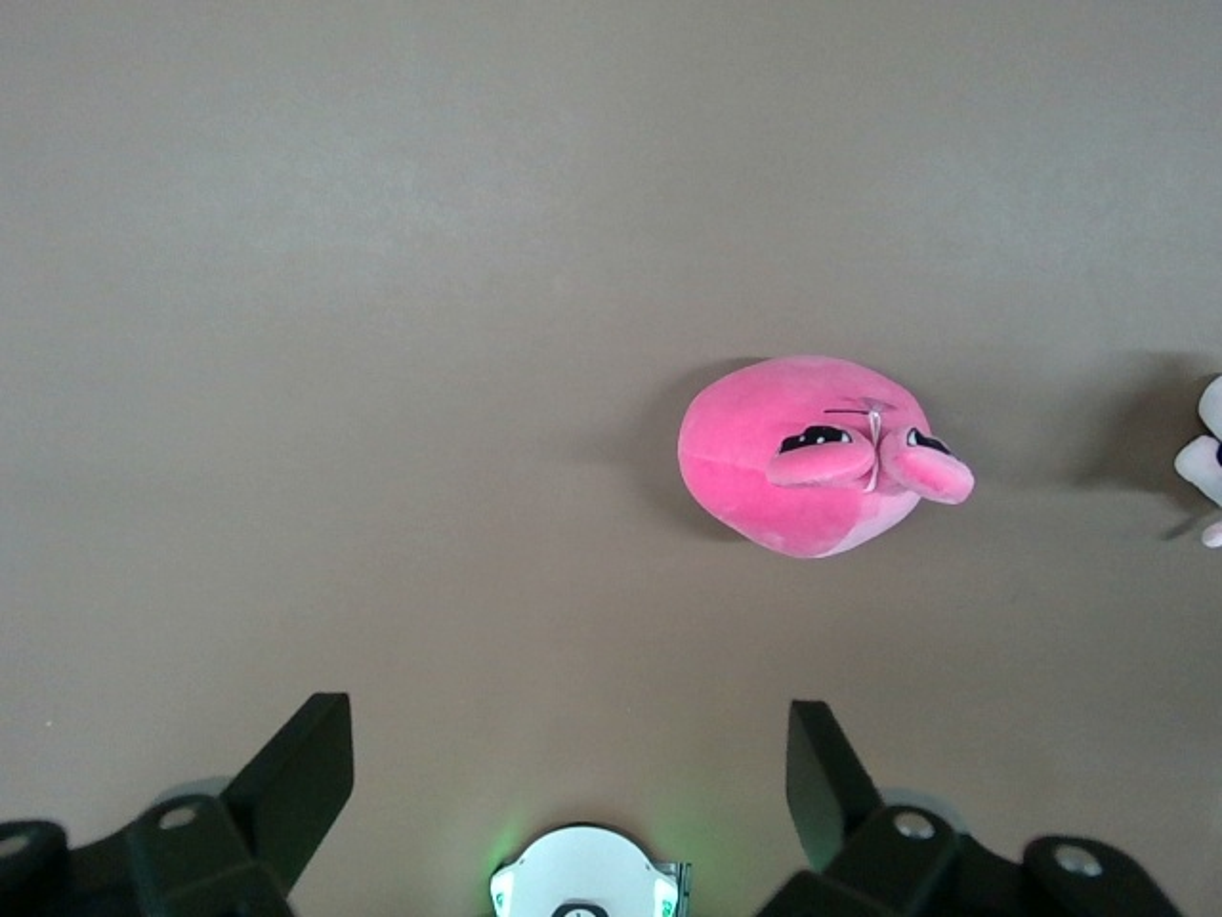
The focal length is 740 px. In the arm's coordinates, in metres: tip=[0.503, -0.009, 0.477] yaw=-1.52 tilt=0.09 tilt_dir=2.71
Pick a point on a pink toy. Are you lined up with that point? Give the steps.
Pink toy: pixel (808, 453)
Going straight down, the gripper lands at: (627, 447)
Gap right in the image ≈ 0.112 m
Gap up in the image ≈ 0.020 m
Image right, in the arm's axes = (cos(yaw), sin(yaw)) = (cos(-1.52), sin(-1.52)) = (0.051, -0.999)
Image up, in the arm's axes = (-sin(yaw), cos(yaw)) = (0.999, 0.051)
Move = gap right * image right + gap up * image up = 0.112 * (0.051, -0.999) + 0.020 * (0.999, 0.051) = (0.026, -0.111) m
Target = tip + move = (0.503, -0.009) + (0.026, -0.111) = (0.529, -0.120) m
Length of the move = sqrt(0.026^2 + (-0.111)^2) = 0.114 m
Lined up (within 0.02 m)? 0.114 >= 0.02, so no
